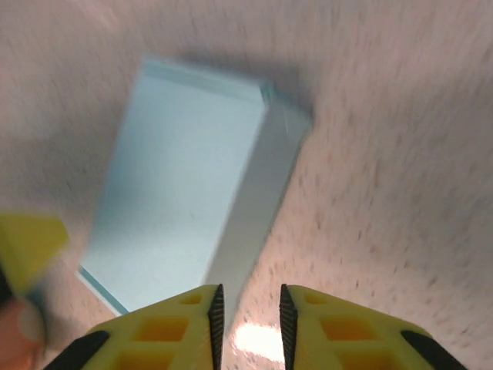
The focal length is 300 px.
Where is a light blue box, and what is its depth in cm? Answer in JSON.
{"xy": [209, 140], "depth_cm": 15.8}
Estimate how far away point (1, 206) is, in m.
0.369
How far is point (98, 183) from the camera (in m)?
0.273
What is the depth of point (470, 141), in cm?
13.6
